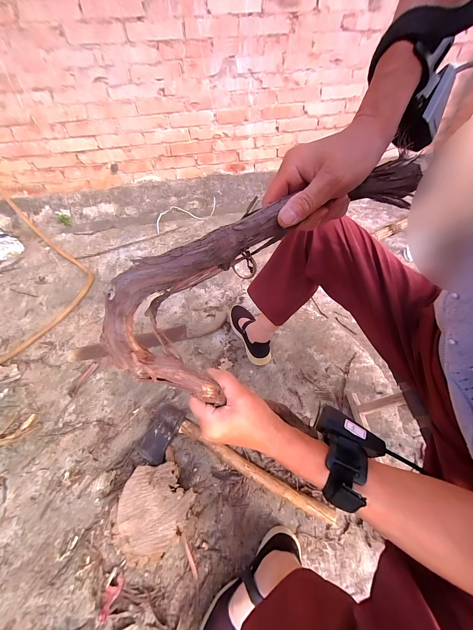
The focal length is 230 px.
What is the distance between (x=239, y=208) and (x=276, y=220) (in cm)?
133.7

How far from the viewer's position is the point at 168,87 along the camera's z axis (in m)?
1.077

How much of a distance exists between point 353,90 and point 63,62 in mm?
1426

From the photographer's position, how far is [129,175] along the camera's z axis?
4.319ft

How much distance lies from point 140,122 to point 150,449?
1443mm

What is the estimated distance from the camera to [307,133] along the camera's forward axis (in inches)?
54.02

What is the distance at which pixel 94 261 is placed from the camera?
1.159 m

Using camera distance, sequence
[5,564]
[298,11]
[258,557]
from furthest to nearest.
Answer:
1. [298,11]
2. [5,564]
3. [258,557]

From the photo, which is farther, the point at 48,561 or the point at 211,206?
the point at 211,206

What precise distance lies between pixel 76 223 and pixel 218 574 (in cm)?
160.6

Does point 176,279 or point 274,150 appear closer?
point 176,279

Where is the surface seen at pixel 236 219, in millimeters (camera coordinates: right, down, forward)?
(-1, -584, 1427)

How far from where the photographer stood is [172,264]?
0.641 ft

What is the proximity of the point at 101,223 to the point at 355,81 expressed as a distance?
161.9 cm

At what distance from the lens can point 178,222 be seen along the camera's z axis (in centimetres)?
135.9

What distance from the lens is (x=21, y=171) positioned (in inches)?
47.76

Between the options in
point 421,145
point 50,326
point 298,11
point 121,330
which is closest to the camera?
point 121,330

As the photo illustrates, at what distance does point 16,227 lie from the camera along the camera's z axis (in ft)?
4.246

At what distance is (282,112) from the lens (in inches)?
50.05

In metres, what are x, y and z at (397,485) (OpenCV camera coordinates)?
(0.147, 0.156, 0.213)

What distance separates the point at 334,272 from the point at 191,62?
4.031ft

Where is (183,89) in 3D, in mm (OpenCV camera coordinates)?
(-250, -1060, 1093)

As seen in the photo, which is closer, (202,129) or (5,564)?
(5,564)
